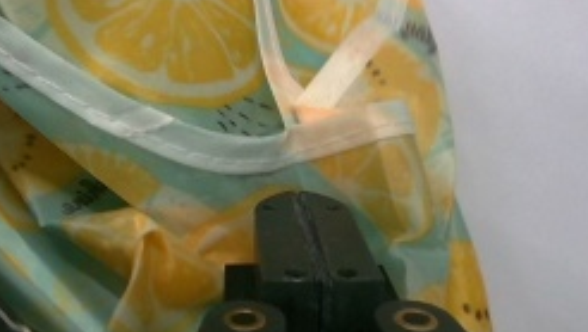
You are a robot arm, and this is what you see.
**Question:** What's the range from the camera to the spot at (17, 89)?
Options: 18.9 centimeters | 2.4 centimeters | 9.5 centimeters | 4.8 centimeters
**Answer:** 9.5 centimeters

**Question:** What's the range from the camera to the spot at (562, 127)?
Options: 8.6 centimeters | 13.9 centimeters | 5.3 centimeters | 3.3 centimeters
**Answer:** 13.9 centimeters

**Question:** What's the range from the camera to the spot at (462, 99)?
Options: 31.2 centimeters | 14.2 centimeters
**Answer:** 14.2 centimeters

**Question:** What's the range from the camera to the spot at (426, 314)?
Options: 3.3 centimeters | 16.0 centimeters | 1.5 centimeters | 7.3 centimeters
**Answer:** 7.3 centimeters

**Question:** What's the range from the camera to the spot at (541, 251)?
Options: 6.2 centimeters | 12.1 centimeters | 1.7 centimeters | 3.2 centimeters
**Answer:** 12.1 centimeters

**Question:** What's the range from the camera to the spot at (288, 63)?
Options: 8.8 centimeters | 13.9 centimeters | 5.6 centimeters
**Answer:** 13.9 centimeters

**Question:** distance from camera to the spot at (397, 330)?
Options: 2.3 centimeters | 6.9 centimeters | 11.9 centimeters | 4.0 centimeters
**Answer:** 6.9 centimeters

